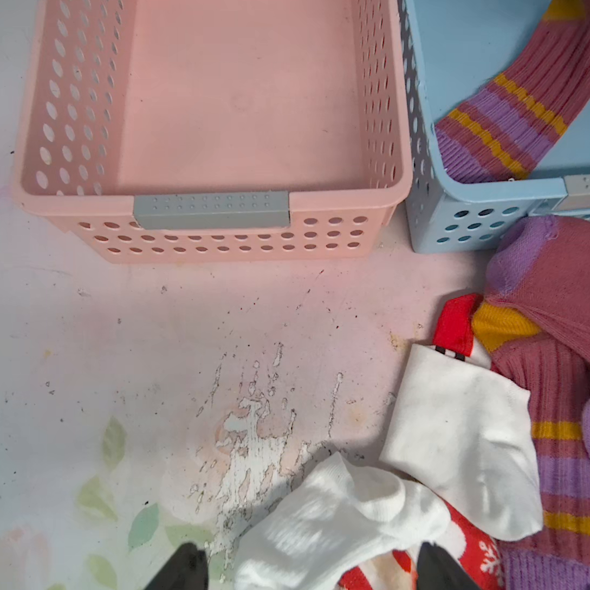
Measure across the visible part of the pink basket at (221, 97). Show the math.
Actual size ≈ 21.2 cm
Opposite edges: (19, 127), (408, 127)
Size in the image = 408 - 19 = 389 px
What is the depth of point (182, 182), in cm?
28.2
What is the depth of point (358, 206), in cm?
18.6
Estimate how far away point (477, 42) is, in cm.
31.0
